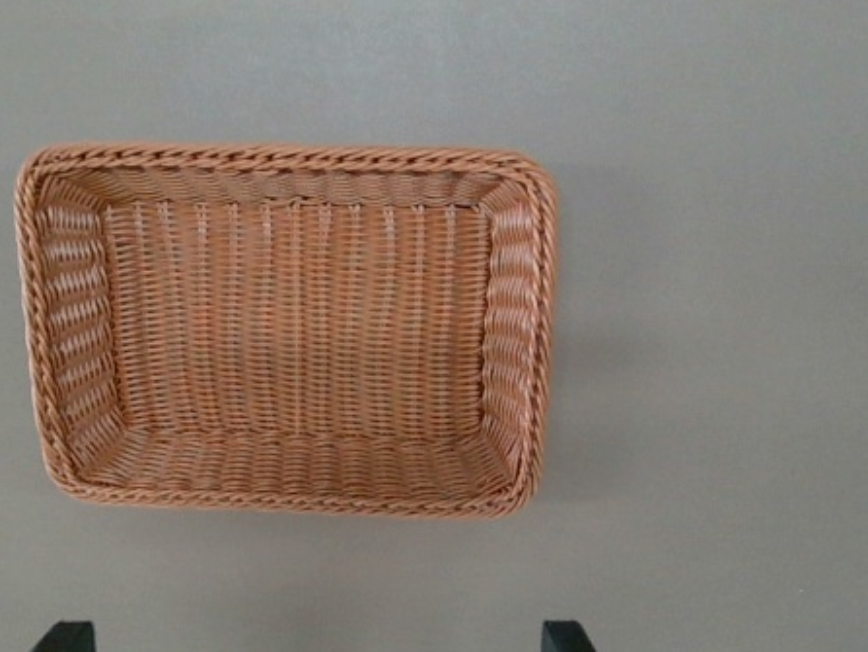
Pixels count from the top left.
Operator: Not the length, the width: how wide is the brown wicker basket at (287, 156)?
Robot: approx. 24.4 cm
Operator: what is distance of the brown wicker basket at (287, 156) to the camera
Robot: approx. 47.0 cm
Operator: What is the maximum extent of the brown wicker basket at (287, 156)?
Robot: approx. 34.5 cm
